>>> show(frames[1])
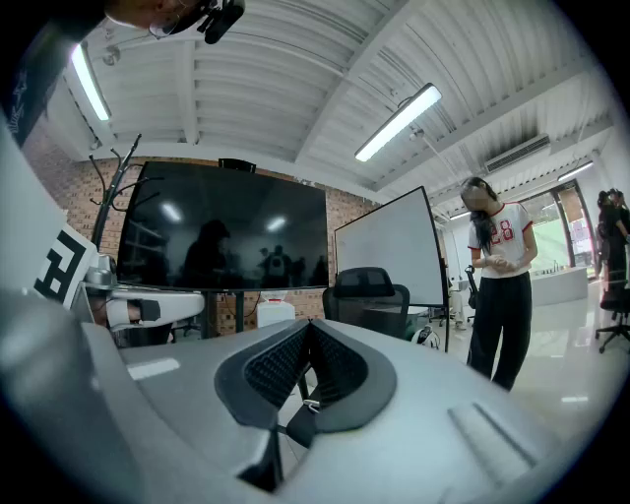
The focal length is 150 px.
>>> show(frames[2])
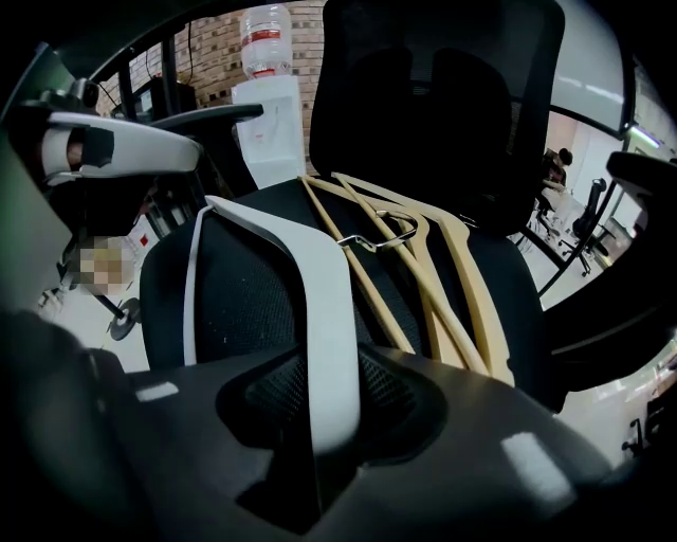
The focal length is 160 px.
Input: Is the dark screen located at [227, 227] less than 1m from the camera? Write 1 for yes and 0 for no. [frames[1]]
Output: 1
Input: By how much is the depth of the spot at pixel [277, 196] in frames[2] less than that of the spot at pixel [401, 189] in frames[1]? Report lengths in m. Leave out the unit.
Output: 2.39
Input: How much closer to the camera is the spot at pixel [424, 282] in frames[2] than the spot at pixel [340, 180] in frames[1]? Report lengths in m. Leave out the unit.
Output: 2.06
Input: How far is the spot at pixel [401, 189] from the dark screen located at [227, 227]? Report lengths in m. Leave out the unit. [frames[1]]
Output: 3.15
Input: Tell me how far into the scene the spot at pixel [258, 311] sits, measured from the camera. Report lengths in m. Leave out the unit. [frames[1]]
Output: 0.99
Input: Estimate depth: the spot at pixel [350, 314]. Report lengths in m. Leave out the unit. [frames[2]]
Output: 0.10
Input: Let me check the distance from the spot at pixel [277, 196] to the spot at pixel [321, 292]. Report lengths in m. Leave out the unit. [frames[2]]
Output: 0.23
